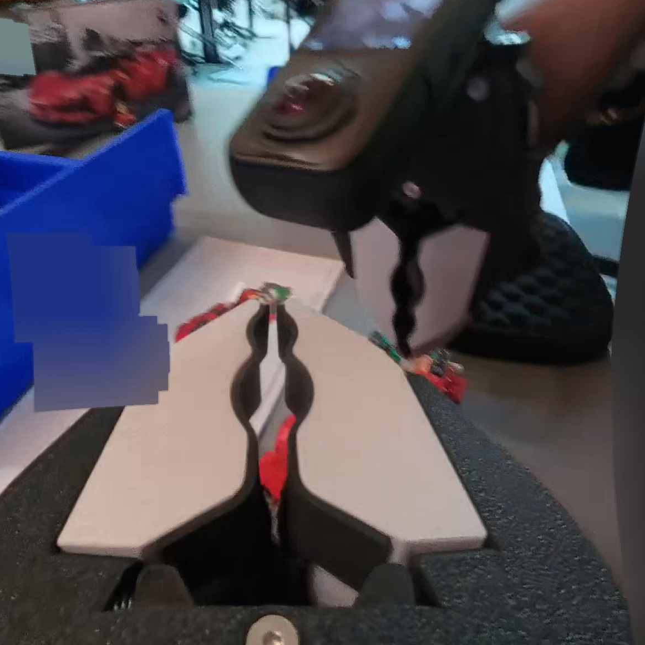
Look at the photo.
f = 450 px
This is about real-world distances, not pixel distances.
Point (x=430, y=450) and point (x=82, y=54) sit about 0.670 m from each other.
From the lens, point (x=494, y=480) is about 0.076 m away.
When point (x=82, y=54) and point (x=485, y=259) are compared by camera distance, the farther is point (x=82, y=54).
